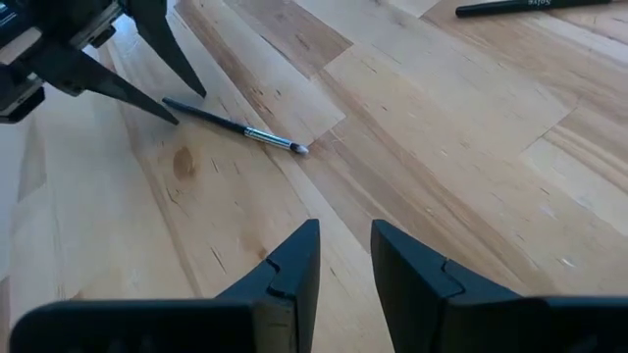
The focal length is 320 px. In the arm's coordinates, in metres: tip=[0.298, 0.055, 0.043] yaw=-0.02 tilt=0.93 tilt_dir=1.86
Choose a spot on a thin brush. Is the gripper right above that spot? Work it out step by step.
Thin brush: pixel (251, 132)
Spot straight below the gripper: (384, 266)
Offset right in the image ≈ -0.082 m
Offset up in the image ≈ 0.097 m
Image right, in the arm's axes = (cos(yaw), sin(yaw)) = (cos(-0.02), sin(-0.02)) = (1.000, -0.020)
Image up, in the arm's axes = (-sin(yaw), cos(yaw)) = (0.020, 1.000)
Move = offset right · image right + offset up · image up = -0.082 · (1.000, -0.020) + 0.097 · (0.020, 1.000) = (-0.080, 0.099) m
Goal = tip + move = (0.298, 0.055) + (-0.080, 0.099) = (0.218, 0.154) m
Length of the move = √((-0.080)² + 0.099²) = 0.127 m
Lined up (within 0.02 m)? 0.127 ≥ 0.02, so no
